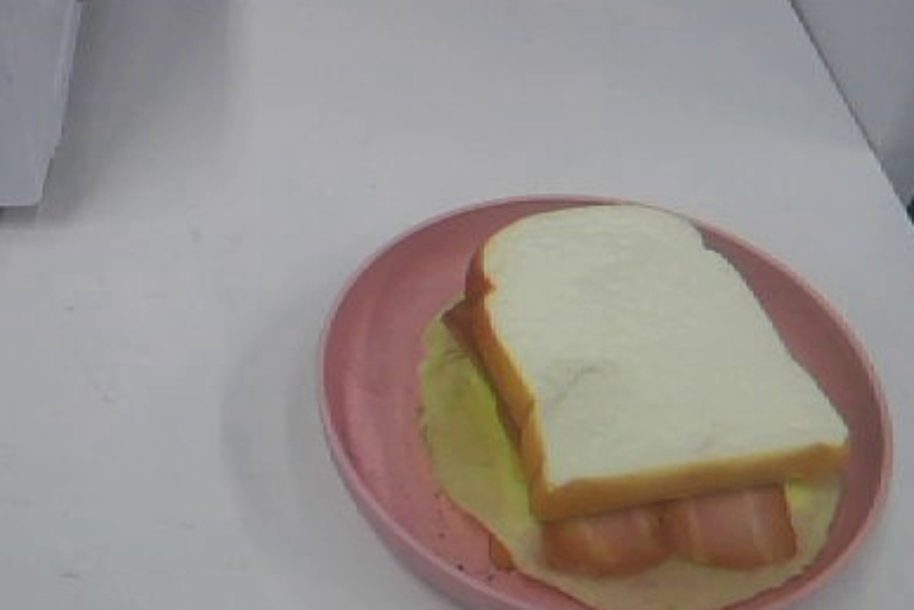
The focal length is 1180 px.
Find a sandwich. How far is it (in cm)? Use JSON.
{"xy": [624, 419], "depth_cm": 39.7}
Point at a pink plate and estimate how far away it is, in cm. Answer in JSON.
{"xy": [371, 341], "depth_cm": 46.8}
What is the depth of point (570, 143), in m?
0.58
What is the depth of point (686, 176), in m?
0.56
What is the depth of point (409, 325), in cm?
47.6
